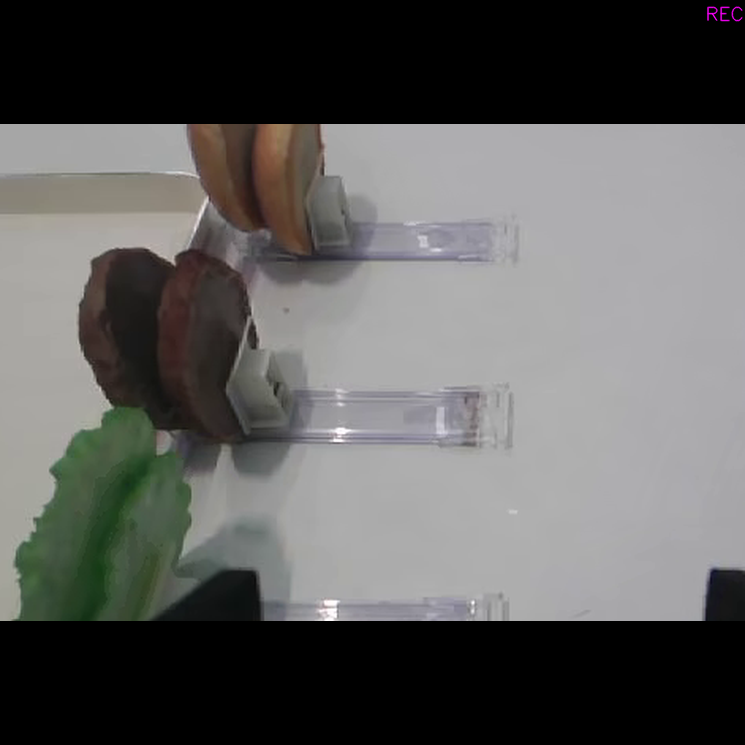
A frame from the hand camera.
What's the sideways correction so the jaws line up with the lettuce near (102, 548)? 128 mm to the left
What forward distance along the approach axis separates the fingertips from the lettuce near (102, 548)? 129 mm
